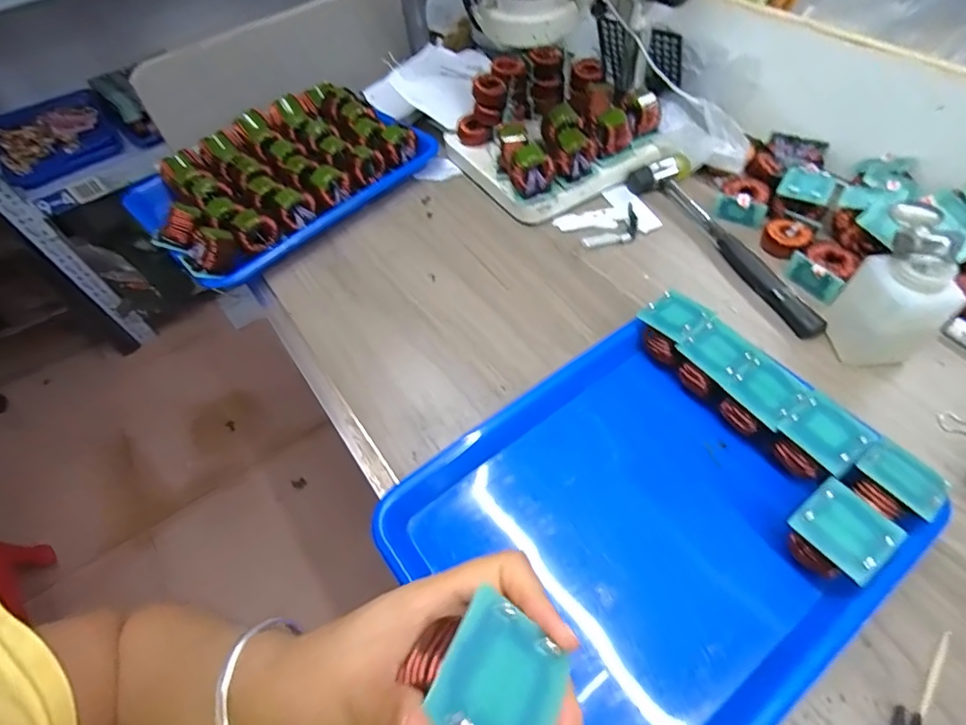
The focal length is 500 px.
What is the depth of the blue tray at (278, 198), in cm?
61.7
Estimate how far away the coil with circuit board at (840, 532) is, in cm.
32.2
